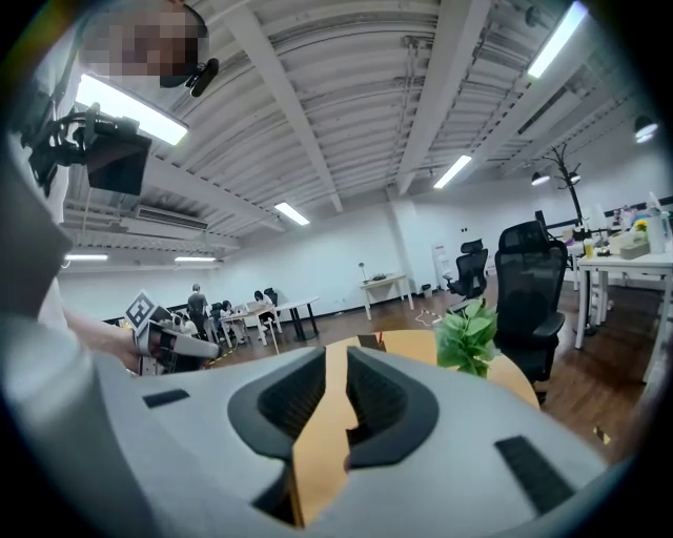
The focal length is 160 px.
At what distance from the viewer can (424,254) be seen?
3.607m

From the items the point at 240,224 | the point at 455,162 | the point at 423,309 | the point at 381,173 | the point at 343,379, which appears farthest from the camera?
the point at 240,224

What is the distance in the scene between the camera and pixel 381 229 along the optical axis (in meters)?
3.959

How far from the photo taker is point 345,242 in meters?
4.111

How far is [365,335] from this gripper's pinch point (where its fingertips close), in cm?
54.3

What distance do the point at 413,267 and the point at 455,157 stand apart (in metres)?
2.822

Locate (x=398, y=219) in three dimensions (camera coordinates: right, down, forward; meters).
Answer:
(1.544, -1.199, 3.680)

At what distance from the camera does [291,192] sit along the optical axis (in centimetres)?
307.2

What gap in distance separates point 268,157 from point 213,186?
3.356 feet

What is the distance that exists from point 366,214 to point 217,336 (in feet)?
17.780

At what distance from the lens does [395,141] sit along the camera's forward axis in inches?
84.94

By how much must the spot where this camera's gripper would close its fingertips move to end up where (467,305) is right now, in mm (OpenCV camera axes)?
(832, 184, 704)

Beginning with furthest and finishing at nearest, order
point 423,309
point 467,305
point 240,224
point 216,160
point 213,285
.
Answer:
point 213,285 > point 240,224 > point 423,309 > point 216,160 > point 467,305

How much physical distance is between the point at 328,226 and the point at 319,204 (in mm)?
647

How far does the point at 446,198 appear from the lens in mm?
3663

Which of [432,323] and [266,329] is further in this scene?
[266,329]

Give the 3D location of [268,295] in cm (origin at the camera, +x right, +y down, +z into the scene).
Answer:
(-188.2, 79.9, 422.5)

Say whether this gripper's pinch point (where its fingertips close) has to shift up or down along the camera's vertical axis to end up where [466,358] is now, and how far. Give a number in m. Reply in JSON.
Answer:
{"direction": "down", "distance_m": 0.114}

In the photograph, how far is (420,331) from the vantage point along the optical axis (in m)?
0.764

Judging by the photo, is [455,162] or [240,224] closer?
[455,162]

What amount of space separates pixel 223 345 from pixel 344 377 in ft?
14.883

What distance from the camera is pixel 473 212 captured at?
3480 mm

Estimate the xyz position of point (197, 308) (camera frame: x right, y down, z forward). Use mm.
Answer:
(-3476, 1031, 3166)

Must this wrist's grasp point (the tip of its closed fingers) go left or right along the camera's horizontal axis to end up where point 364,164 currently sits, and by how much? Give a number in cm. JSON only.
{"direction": "right", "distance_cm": 55.8}

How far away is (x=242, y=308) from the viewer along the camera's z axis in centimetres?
358.6

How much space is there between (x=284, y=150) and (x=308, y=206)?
2.081m

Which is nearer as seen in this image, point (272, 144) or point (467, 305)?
point (467, 305)
